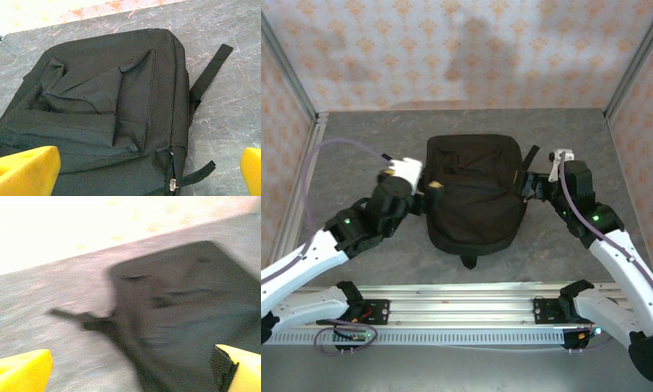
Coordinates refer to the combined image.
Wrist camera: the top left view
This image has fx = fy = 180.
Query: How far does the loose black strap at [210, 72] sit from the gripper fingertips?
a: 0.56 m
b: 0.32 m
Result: b
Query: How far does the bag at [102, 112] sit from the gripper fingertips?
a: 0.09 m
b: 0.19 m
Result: b
